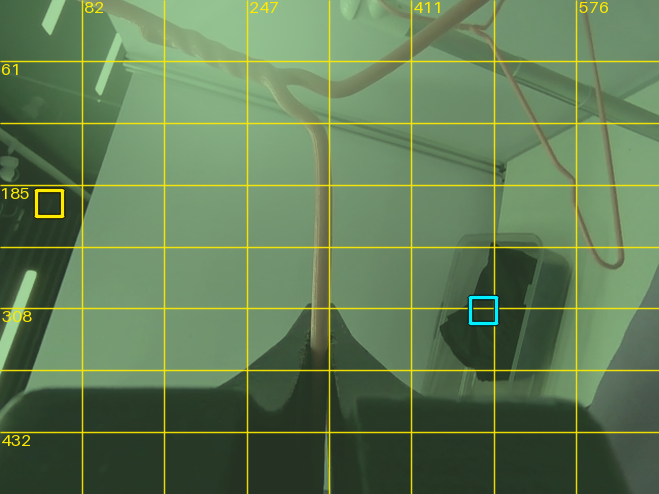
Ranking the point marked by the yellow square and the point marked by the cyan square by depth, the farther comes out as the point marked by the yellow square.
